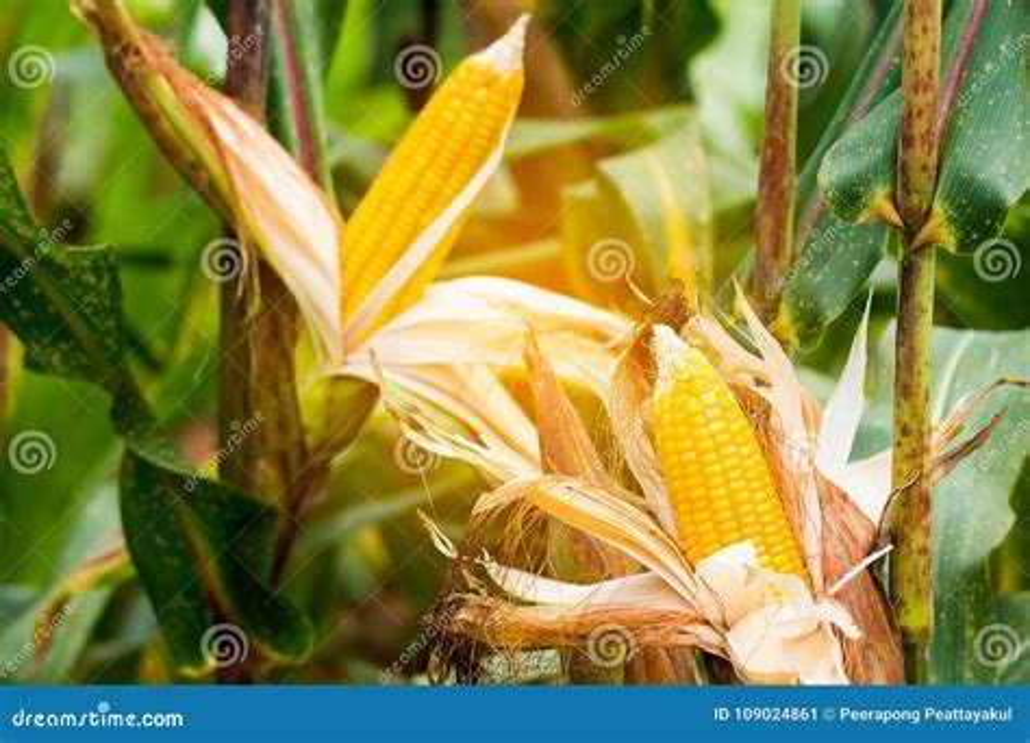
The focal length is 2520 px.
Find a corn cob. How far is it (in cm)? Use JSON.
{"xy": [431, 177], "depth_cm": 121.6}
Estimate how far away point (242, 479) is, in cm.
124.1
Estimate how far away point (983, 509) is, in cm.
123.4
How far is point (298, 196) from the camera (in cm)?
122.1
